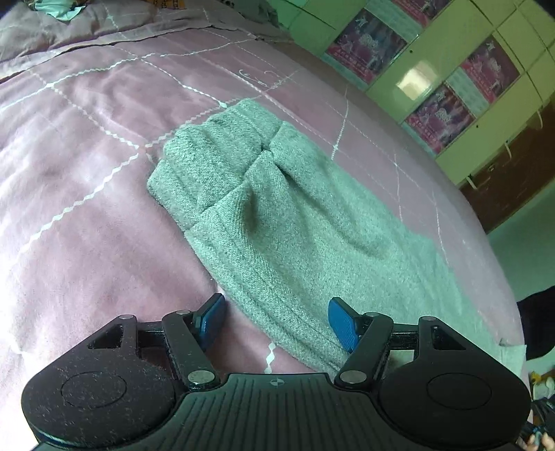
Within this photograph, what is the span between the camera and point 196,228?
0.452ft

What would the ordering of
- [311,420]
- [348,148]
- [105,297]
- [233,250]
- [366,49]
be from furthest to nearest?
[366,49] → [348,148] → [233,250] → [105,297] → [311,420]

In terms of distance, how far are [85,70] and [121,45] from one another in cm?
11.2

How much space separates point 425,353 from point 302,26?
1.885 metres

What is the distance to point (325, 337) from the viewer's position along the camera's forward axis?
0.135 metres

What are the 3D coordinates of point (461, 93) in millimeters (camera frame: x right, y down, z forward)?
(1283, -1023, 1249)

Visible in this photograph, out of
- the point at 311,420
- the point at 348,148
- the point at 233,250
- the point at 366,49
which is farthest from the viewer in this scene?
the point at 366,49

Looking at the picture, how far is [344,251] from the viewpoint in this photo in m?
0.205

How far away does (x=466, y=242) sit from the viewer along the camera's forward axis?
1.931 ft

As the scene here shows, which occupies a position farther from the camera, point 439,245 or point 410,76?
point 410,76

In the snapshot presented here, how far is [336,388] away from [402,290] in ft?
0.651

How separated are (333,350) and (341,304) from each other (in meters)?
0.029

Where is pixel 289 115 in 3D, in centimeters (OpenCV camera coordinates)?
(1.8, -18.9, 36.2)

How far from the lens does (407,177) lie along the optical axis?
52.9cm

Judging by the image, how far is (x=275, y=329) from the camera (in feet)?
0.430

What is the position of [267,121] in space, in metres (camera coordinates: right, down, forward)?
(-0.009, -0.100, 0.202)

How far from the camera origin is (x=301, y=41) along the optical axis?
1.358 metres

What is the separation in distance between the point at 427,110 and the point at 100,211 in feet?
6.429

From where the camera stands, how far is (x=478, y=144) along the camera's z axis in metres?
1.437

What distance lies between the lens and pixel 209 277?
138mm

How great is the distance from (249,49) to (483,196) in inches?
104.47

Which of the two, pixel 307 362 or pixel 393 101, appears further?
pixel 393 101

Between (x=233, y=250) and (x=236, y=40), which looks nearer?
(x=233, y=250)
